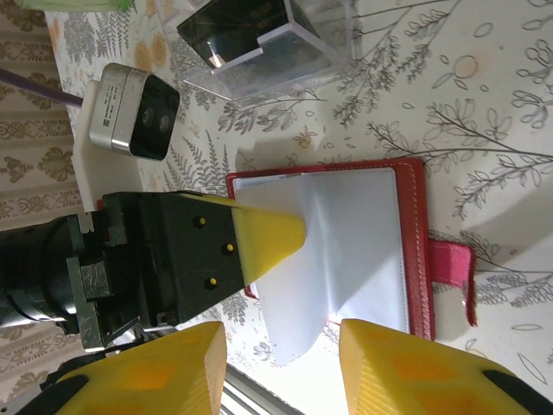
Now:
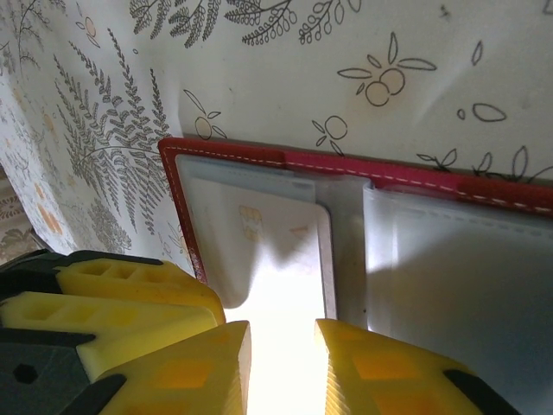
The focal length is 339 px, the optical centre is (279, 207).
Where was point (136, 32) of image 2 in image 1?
[219, 130]
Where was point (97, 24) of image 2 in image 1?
[200, 128]
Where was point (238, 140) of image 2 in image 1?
[260, 169]
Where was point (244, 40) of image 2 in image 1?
[263, 130]
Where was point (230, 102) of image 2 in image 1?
[257, 154]
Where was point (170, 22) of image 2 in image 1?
[235, 125]
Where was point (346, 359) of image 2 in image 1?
on the gripper
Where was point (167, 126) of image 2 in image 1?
[229, 170]
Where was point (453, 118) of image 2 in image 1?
[323, 148]
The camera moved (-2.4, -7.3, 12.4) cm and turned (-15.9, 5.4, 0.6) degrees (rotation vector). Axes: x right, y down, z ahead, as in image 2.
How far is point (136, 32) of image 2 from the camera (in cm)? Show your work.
Match in image 1: (219, 130)
Lens distortion: small
With the camera's turn undone = (219, 130) rotated by (15.9, -5.4, -0.6) degrees = (175, 19)
Shift in x = 175 - 136 = 39 px
Pixels from centre = 175 - 279 = -104 px
Depth = (focal length * move right - pixels from centre * move ahead) / shift = (339 * (-2.4) - (-104) * 12.4) / 39 = (-813.6 - (-1289.6)) / 39 = 476 / 39 = 12.2 cm
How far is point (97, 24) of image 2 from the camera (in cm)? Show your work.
Match in image 1: (200, 128)
Lens distortion: small
With the camera's turn undone = (200, 128) rotated by (15.9, -5.4, -0.6) degrees = (152, 16)
Shift in x = 152 - 97 = 55 px
Pixels from centre = 152 - 279 = -127 px
Depth = (focal length * move right - pixels from centre * move ahead) / shift = (339 * (-2.4) - (-127) * 12.4) / 55 = (-813.6 - (-1574.8)) / 55 = 761.2 / 55 = 13.8 cm
